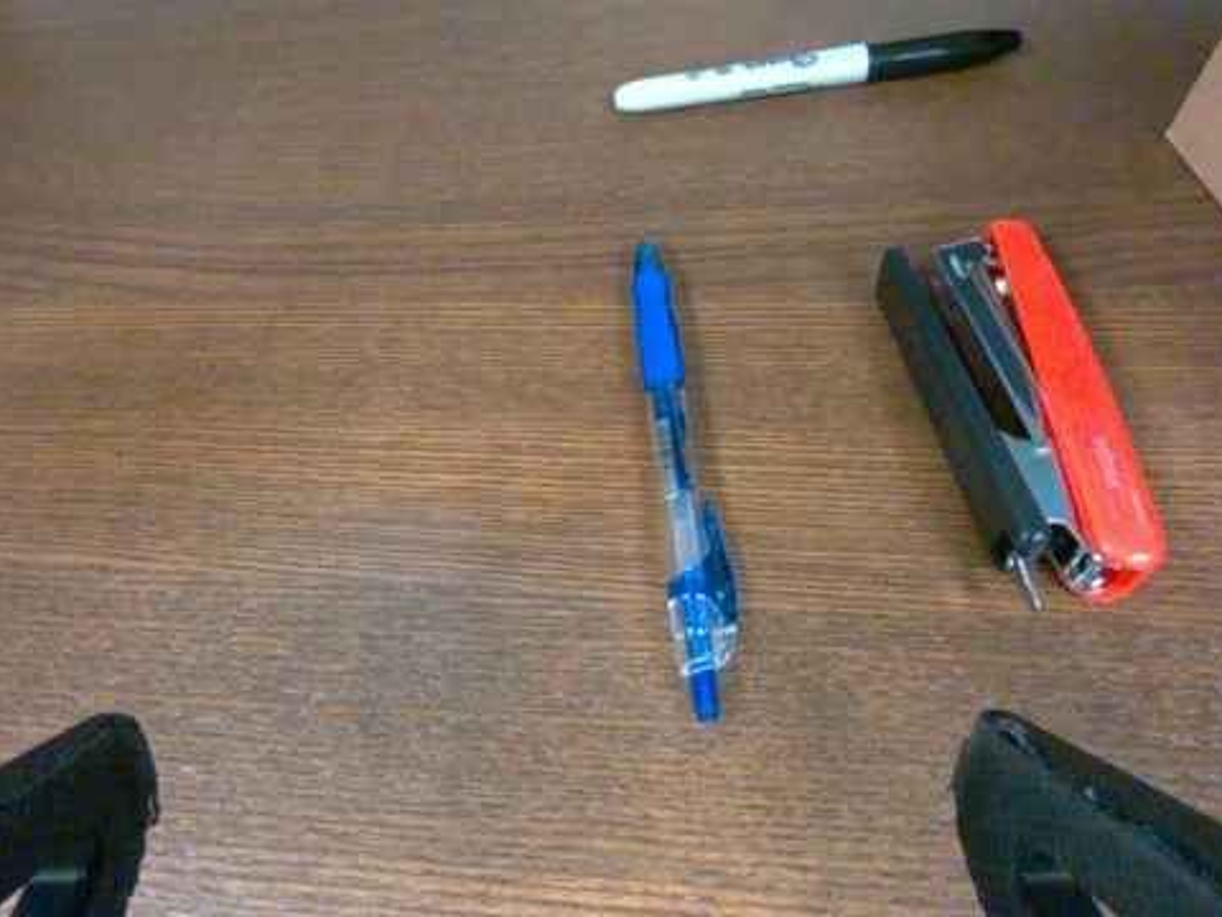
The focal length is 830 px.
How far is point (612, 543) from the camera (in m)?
0.214
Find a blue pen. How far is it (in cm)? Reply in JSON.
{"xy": [701, 594], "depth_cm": 19.3}
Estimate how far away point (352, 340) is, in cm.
26.2
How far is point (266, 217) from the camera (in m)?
0.299
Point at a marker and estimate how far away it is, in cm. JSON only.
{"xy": [849, 64], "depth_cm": 28.0}
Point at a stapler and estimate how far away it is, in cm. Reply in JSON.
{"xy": [989, 332], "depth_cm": 20.7}
